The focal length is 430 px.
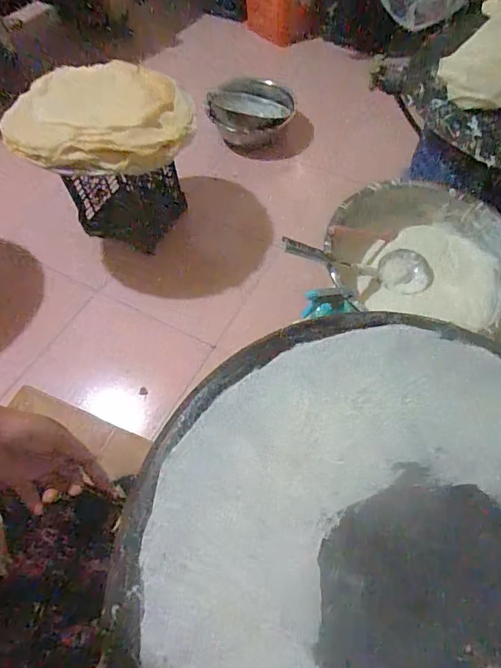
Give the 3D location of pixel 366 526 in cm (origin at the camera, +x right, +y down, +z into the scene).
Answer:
(11.0, 17.8, 41.0)

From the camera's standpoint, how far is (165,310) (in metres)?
1.494

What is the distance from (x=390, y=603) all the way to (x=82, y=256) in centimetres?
148.6

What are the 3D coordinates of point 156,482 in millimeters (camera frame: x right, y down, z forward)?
(-91, 145, 452)

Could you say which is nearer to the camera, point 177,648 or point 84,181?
point 177,648

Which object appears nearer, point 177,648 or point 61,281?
point 177,648

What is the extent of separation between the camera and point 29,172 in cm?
149.9

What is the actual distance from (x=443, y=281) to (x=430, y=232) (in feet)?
0.325

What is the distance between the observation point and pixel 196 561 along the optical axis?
1.359 feet

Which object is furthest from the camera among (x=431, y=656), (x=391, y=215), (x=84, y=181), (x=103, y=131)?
(x=84, y=181)

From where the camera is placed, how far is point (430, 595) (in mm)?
383

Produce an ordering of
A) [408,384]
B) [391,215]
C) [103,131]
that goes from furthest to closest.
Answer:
[103,131] > [391,215] > [408,384]

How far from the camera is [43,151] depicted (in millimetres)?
1129

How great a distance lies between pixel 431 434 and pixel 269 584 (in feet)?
0.694

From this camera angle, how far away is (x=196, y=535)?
1.398 feet

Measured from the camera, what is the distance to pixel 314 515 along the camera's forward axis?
420 mm

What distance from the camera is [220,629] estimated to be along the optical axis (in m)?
0.386

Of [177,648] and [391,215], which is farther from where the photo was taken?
[391,215]

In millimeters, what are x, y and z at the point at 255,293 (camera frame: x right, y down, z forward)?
(23, -141, 1455)

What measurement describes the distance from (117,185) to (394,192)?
1.037m

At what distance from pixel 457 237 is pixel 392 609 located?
64.3 centimetres

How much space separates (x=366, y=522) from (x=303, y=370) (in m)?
0.164

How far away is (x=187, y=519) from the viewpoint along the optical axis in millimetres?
434
